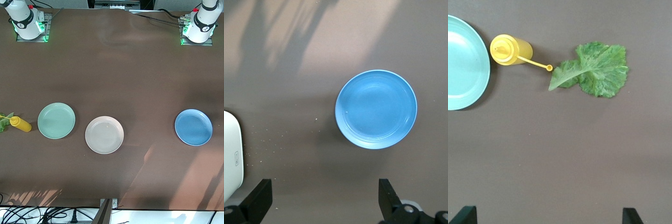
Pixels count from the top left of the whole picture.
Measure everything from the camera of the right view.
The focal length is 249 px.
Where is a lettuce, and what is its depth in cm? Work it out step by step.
Pixel: (594, 70)
Endpoints: (560, 64), (627, 73)
Size in pixels = sqrt((627 - 560)^2 + (73 - 64)^2) = 68 px
Physical size: about 14.2 cm
Depth = focal length * physical size / size in pixels = 249 * 14.2 / 68 = 52.0 cm
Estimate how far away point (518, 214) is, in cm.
64.0
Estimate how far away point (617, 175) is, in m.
0.596
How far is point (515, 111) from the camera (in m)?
0.568
